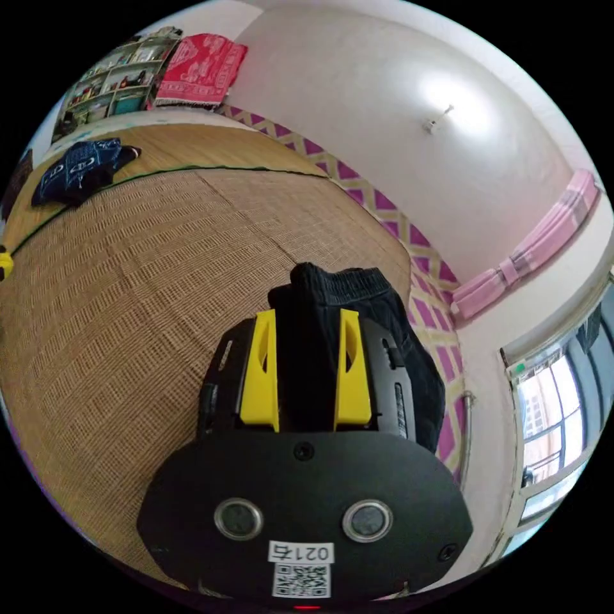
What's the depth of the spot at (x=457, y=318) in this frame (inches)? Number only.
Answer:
46.3
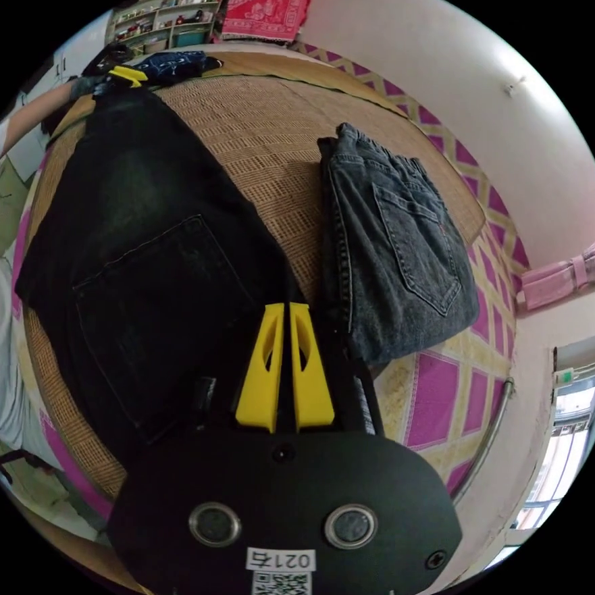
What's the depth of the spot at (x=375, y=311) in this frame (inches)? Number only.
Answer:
7.5
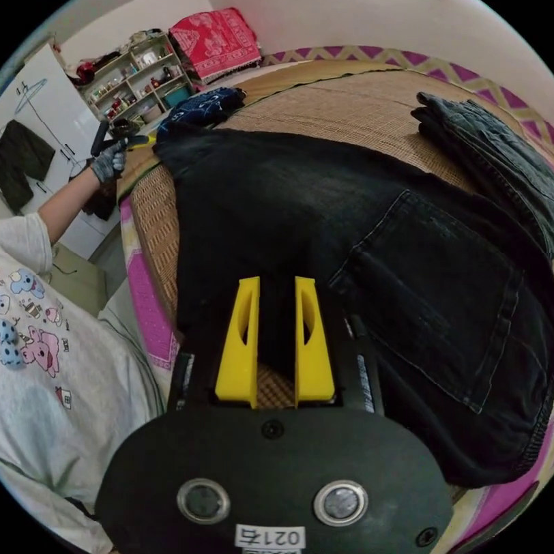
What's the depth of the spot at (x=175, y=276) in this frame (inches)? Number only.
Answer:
10.5
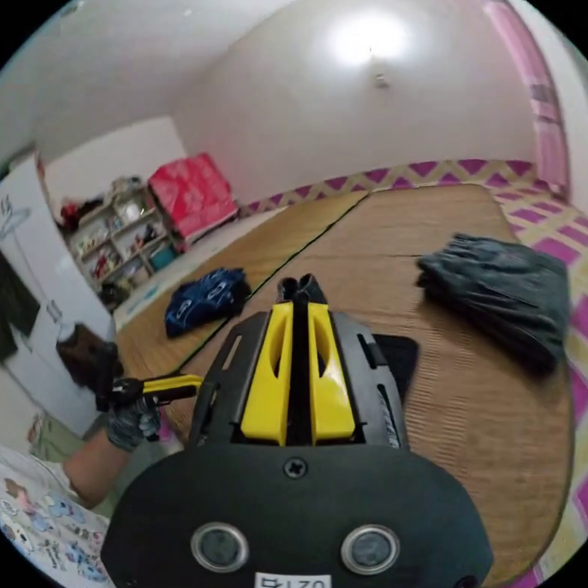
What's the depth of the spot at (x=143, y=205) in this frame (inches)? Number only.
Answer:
91.1
